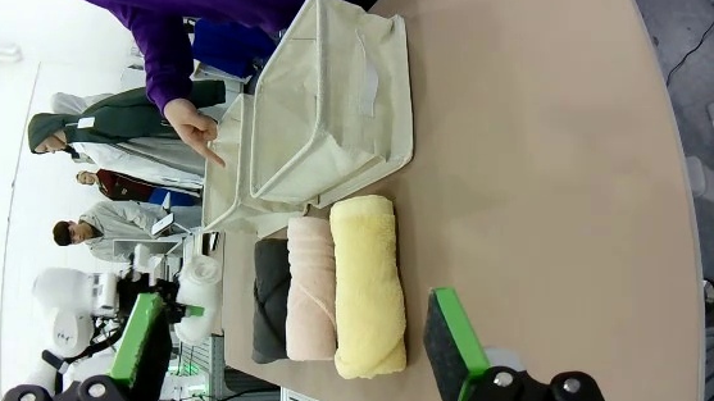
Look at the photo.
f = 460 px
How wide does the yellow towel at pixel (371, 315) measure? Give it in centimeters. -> 7.5 cm
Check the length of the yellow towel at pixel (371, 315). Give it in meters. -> 0.209 m
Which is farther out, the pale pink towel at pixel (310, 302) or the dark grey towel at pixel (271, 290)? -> The dark grey towel
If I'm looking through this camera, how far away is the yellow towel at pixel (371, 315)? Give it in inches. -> 19.5 in
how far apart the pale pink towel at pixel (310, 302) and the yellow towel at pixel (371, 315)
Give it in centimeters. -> 16.1 cm
